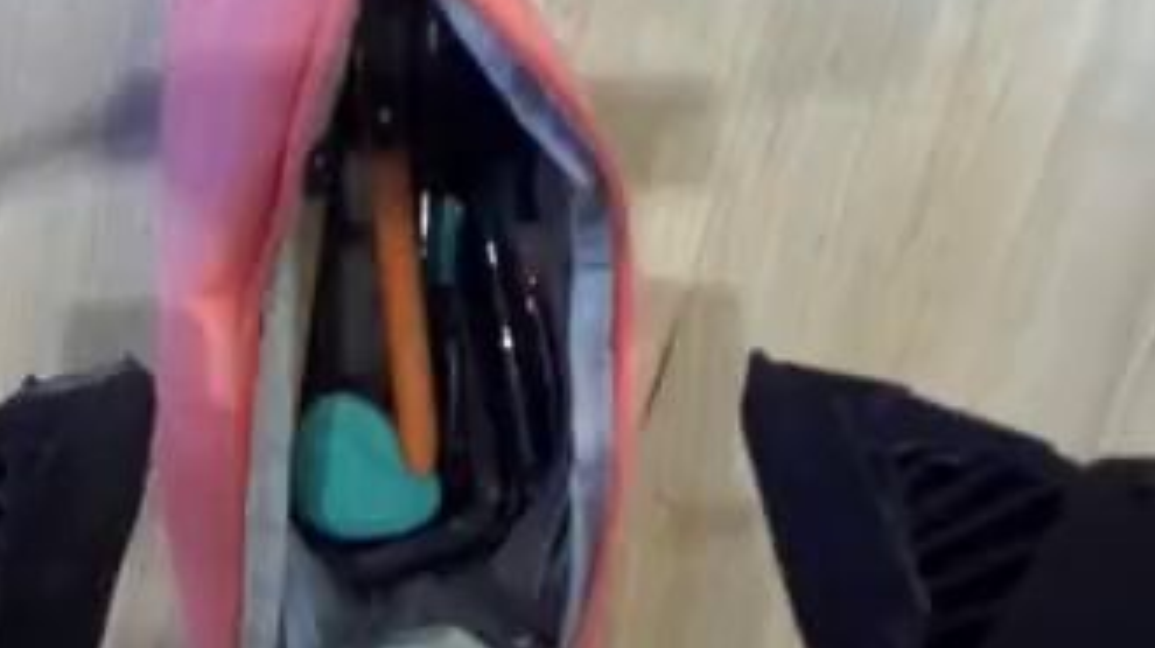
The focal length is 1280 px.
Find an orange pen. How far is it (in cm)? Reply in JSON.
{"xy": [400, 302], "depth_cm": 31.7}
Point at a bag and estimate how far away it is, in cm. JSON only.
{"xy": [243, 229], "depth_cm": 26.6}
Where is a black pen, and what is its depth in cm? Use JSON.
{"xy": [502, 334], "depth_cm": 33.1}
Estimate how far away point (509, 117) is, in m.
0.317
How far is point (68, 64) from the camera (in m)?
0.337
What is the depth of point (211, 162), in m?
0.272
